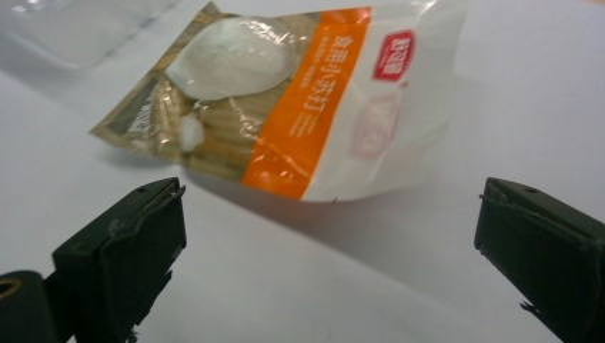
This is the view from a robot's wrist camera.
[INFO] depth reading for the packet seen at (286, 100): 18.7 centimeters.
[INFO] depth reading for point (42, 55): 26.8 centimeters.
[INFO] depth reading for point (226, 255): 17.1 centimeters.
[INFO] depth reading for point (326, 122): 17.4 centimeters.
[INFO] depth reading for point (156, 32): 27.2 centimeters.
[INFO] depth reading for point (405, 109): 15.6 centimeters.
